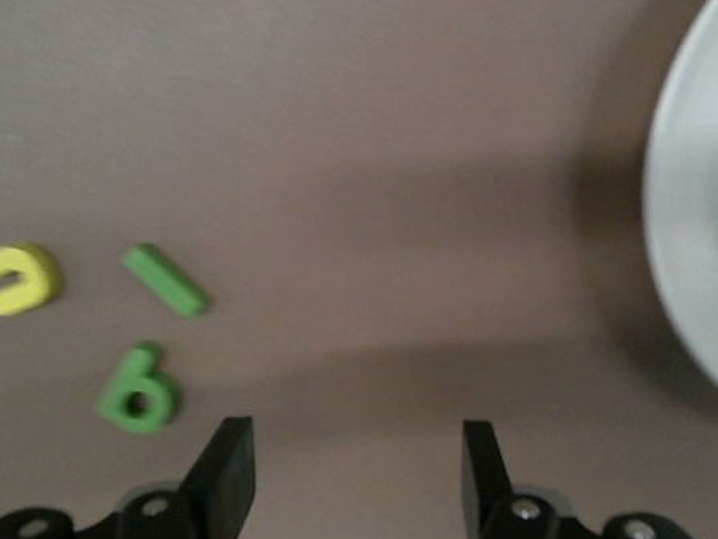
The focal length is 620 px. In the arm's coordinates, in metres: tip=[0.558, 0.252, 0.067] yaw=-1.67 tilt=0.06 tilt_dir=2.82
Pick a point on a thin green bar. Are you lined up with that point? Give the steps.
Thin green bar: at (153, 268)
Going straight down, the gripper lands at: (373, 352)
Gap right in the image ≈ -0.078 m
Gap up in the image ≈ 0.035 m
Image right, in the arm's axes = (cos(yaw), sin(yaw)) = (cos(-1.67), sin(-1.67)) = (-0.099, -0.995)
Image up, in the arm's axes = (-sin(yaw), cos(yaw)) = (0.995, -0.099)
Move = gap right × image right + gap up × image up = -0.078 × (-0.099, -0.995) + 0.035 × (0.995, -0.099) = (0.043, 0.074) m
Goal = tip + move = (0.558, 0.252) + (0.043, 0.074) = (0.601, 0.326) m
Distance to move = √(0.043² + 0.074²) = 0.086 m
Lined up (within 0.02 m)? 0.086 ≥ 0.02, so no
